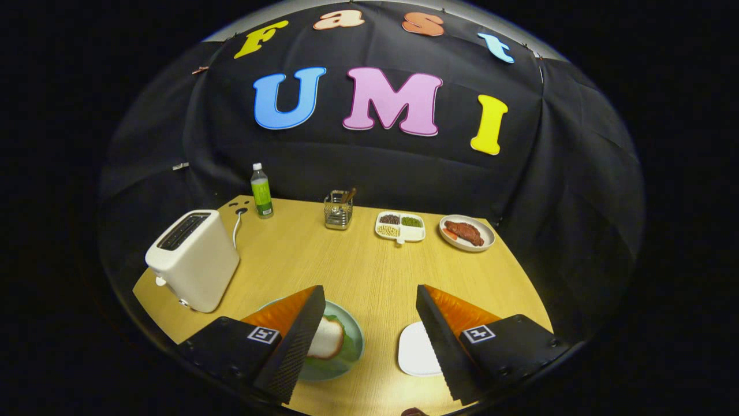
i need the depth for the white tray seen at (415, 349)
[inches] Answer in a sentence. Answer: From the lens, the white tray seen at (415, 349) is about 9.4 inches away.
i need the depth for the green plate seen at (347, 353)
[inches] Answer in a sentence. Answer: From the lens, the green plate seen at (347, 353) is about 8.7 inches away.
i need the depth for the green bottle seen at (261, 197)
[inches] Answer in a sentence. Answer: From the lens, the green bottle seen at (261, 197) is about 22.6 inches away.
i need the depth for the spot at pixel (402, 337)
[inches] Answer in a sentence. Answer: From the lens, the spot at pixel (402, 337) is about 10.5 inches away.
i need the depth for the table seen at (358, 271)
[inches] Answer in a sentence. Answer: From the lens, the table seen at (358, 271) is about 16.8 inches away.
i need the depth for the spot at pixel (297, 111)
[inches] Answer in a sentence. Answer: From the lens, the spot at pixel (297, 111) is about 22.8 inches away.
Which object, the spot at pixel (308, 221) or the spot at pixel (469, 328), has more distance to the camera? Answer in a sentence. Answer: Comparing the spot at pixel (469, 328) and the spot at pixel (308, 221), the more distant object is the spot at pixel (308, 221).
